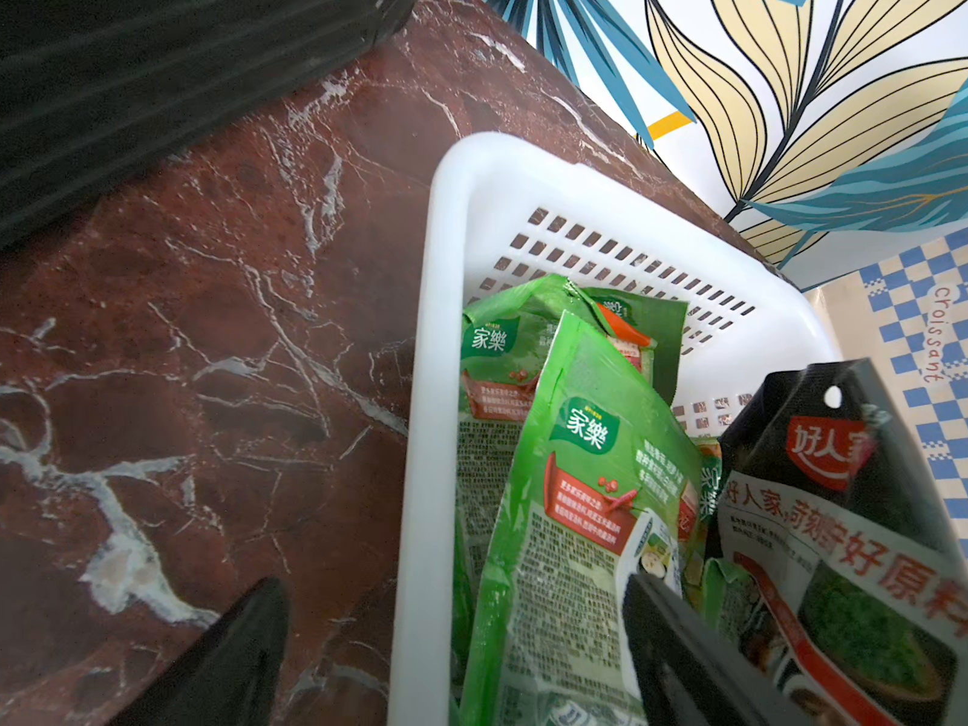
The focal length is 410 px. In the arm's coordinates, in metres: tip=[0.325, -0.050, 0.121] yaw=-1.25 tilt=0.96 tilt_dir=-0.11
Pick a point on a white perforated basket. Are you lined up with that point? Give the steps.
White perforated basket: at (527, 215)
Spot straight below the gripper: (454, 591)
Error right in the picture ≈ 0.042 m
Error up in the picture ≈ 0.128 m
Picture right, in the arm's axes = (cos(yaw), sin(yaw)) = (cos(-1.25), sin(-1.25)) = (0.315, -0.949)
Picture up, in the arm's axes = (-sin(yaw), cos(yaw)) = (0.949, 0.315)
Move = error right * picture right + error up * picture up = 0.042 * (0.315, -0.949) + 0.128 * (0.949, 0.315) = (0.135, 0.000) m
Goal = tip + move = (0.325, -0.050) + (0.135, 0.000) = (0.460, -0.050) m
Length of the move = sqrt(0.135^2 + 0.000^2) = 0.135 m
Lined up (within 0.02 m)? 0.135 >= 0.02, so no
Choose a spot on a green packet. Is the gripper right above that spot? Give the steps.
Green packet: at (604, 472)
Spot straight below the gripper: (454, 591)
Error right in the picture ≈ 0.074 m
Error up in the picture ≈ 0.031 m
Picture right, in the arm's axes = (cos(yaw), sin(yaw)) = (cos(-1.25), sin(-1.25)) = (0.315, -0.949)
Picture up, in the arm's axes = (-sin(yaw), cos(yaw)) = (0.949, 0.315)
Move = error right * picture right + error up * picture up = 0.074 * (0.315, -0.949) + 0.031 * (0.949, 0.315) = (0.053, -0.060) m
Goal = tip + move = (0.325, -0.050) + (0.053, -0.060) = (0.378, -0.110) m
Length of the move = sqrt(0.053^2 + (-0.060)^2) = 0.080 m
Lined up (within 0.02 m)? 0.080 >= 0.02, so no
